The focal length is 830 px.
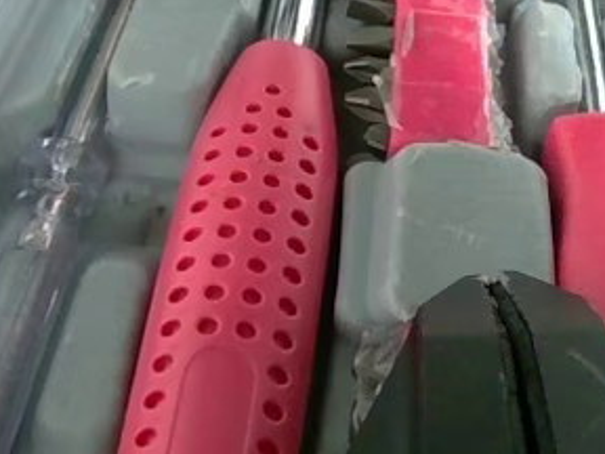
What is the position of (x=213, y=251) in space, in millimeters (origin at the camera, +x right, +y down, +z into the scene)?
(-11, 3, 105)

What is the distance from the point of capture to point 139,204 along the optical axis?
0.390 ft

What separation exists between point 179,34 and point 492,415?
0.087 meters

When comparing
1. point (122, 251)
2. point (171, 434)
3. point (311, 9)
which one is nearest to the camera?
point (171, 434)

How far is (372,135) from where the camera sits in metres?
0.124

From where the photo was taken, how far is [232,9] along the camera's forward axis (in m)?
0.135

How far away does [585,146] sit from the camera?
119 millimetres

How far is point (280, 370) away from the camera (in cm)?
9.8

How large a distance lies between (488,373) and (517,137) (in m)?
0.068

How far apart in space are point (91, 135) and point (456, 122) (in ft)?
0.173

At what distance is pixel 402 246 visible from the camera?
0.108 meters

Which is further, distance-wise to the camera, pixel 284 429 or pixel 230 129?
pixel 230 129

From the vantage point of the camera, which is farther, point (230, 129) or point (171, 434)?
point (230, 129)

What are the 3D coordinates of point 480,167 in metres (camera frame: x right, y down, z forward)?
(0.025, -0.008, 0.116)

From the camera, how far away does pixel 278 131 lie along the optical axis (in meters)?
0.117

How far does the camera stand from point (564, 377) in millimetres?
67

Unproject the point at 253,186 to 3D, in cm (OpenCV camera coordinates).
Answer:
(-0.6, -0.5, 11.1)

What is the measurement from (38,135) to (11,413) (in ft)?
0.130

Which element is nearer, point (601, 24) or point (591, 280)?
point (591, 280)

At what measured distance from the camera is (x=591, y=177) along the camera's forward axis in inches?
4.51

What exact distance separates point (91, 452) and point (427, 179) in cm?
5.5

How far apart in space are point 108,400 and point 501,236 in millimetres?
53

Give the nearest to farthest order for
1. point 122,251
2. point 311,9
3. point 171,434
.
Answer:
point 171,434
point 122,251
point 311,9
